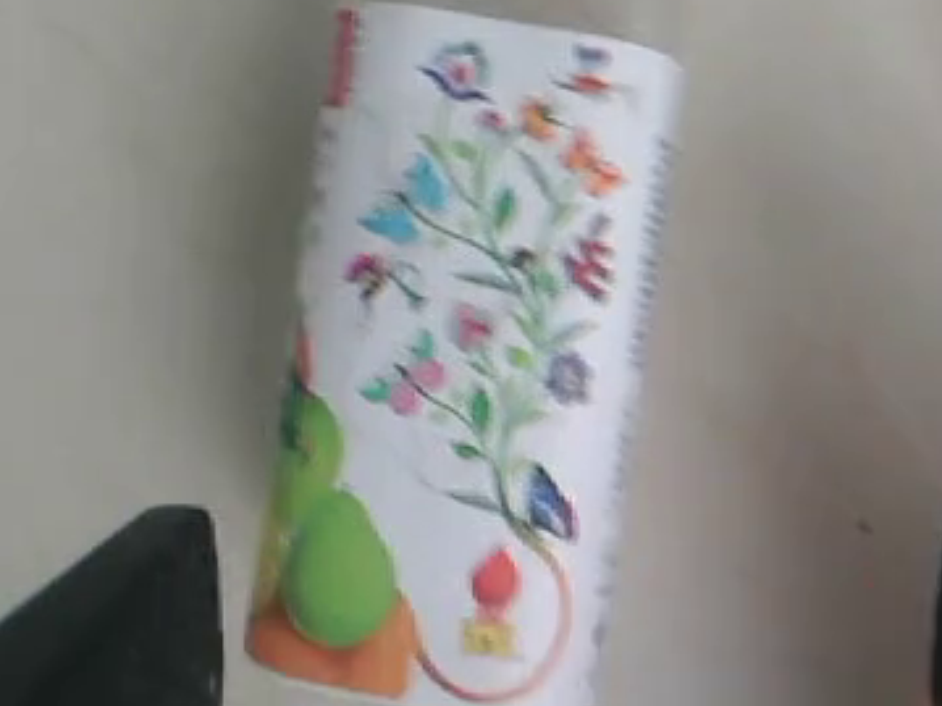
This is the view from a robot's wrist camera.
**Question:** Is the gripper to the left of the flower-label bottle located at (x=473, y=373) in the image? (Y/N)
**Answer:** N

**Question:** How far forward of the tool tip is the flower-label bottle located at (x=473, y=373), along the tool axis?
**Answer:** Roughly 3.3 in ahead of the tips.

